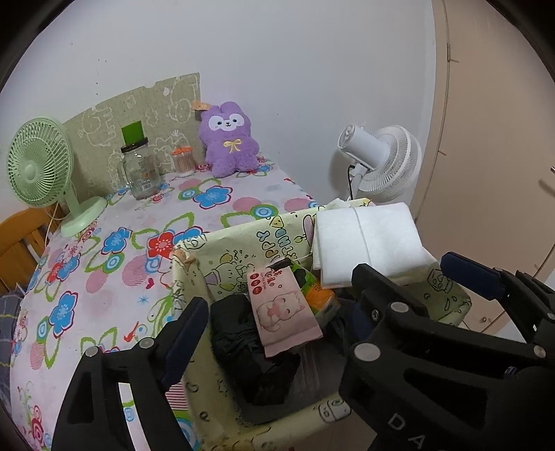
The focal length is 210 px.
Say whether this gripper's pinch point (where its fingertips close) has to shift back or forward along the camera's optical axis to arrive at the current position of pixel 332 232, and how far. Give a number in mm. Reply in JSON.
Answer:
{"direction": "forward", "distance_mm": 30}

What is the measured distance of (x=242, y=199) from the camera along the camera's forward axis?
0.401 metres

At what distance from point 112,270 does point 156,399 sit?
323 millimetres

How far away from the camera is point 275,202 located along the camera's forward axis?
38.9 centimetres

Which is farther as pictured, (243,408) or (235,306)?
(235,306)

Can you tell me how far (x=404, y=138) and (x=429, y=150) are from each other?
513 mm

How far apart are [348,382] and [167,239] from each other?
0.342m

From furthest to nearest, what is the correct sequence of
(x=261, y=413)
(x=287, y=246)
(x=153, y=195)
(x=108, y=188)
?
(x=108, y=188)
(x=153, y=195)
(x=287, y=246)
(x=261, y=413)

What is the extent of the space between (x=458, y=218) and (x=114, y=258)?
49.84 inches

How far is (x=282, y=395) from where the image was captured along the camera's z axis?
11.9 centimetres

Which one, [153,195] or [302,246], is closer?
[302,246]

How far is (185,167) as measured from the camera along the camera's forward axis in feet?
1.629

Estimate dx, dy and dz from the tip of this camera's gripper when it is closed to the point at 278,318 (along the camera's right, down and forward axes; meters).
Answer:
(-0.001, 0.018, 0.012)

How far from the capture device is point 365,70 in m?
0.549

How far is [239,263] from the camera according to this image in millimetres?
189

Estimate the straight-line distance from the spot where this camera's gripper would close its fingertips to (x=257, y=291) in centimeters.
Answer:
4.2

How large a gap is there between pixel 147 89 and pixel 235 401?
0.665m

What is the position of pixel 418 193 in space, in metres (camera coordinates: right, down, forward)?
(0.775, -0.278, 0.993)

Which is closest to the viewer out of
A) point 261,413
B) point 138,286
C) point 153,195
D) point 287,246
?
point 261,413

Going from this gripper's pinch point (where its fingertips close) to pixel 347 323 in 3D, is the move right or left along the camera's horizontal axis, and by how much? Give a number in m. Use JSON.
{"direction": "right", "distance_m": 0.053}

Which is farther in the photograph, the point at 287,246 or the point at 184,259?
the point at 287,246

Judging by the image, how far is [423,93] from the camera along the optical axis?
0.666m

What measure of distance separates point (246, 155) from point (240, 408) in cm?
49.3

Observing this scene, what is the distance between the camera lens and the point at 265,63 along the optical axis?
45.5cm

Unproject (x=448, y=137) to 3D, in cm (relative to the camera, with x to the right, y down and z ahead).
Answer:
(80.7, -50.4, 68.5)

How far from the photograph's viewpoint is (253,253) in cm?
18.7

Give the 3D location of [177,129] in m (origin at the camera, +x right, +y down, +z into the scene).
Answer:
(-0.289, -0.317, 0.490)
